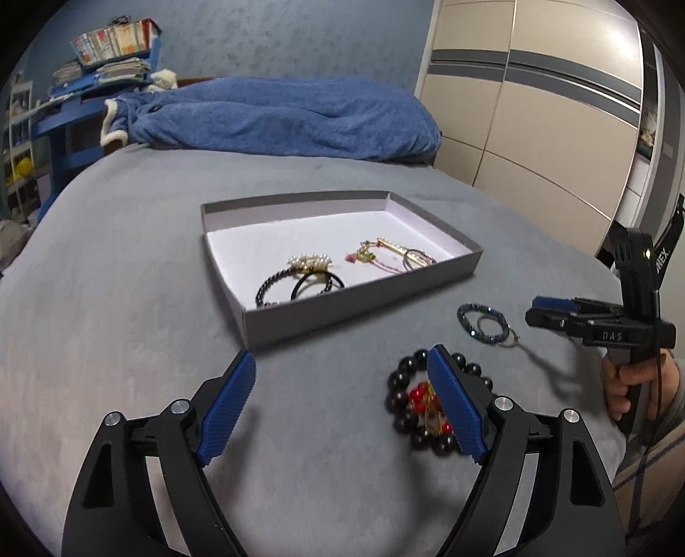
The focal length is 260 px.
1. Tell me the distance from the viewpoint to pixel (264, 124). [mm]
about 803 mm
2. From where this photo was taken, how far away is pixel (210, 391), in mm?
about 79 mm
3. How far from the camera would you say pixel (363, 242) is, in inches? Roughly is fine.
about 12 in
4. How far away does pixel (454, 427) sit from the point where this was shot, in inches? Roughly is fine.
about 3 in
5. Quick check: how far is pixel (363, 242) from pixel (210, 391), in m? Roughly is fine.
about 0.26 m
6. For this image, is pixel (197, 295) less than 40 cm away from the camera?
yep
